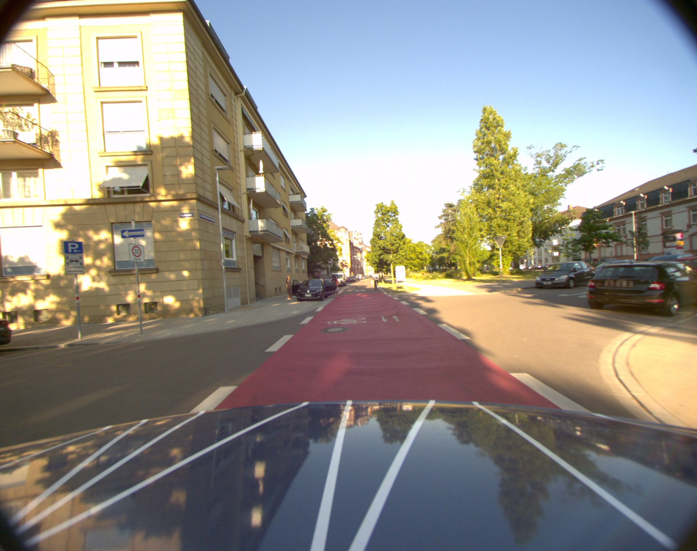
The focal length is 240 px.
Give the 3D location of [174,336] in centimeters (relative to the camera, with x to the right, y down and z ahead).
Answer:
(-596, 197, 833)

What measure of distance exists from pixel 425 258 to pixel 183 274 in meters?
57.7

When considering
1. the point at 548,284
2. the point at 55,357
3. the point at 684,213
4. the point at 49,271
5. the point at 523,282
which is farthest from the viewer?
the point at 684,213

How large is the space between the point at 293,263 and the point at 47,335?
20.0m

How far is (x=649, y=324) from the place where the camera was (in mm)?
6144

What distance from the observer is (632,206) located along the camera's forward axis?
43219 mm

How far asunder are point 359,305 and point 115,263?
1129 cm

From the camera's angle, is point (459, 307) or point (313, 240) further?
point (313, 240)

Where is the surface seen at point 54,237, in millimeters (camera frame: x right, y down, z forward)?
(-12933, -1776, 10716)

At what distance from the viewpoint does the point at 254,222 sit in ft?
53.1

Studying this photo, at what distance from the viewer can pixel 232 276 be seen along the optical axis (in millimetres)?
13944

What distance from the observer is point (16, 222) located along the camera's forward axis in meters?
10.6

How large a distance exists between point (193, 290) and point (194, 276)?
63 cm

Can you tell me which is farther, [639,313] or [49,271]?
[49,271]

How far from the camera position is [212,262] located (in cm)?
1201

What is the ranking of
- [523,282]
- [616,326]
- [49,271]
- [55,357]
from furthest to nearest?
[523,282] → [49,271] → [55,357] → [616,326]

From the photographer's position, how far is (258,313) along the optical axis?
12.2 meters

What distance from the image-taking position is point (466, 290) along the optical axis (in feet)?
54.7

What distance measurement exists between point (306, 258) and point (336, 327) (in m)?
29.5

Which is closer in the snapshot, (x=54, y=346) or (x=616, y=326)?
(x=616, y=326)

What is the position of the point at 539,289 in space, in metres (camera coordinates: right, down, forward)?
(11.70, 0.69, 15.11)

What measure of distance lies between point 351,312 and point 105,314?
433 inches

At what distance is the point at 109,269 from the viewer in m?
10.9
